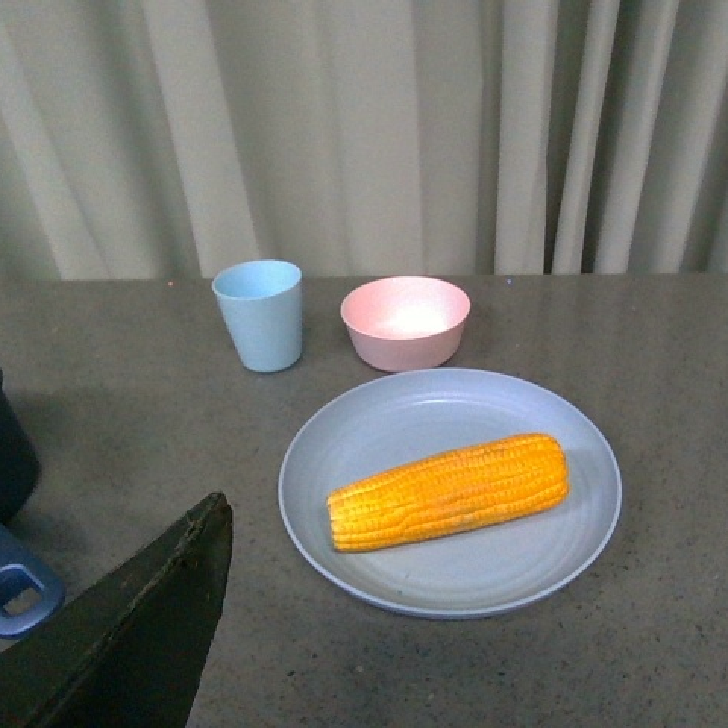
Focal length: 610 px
Q1. To protect a centred gripper from the corn, on which side should a bumper pad go, right or left?
A1. right

Q2. Facing the lens head-on, would the corn be off to your left or right?
A2. left

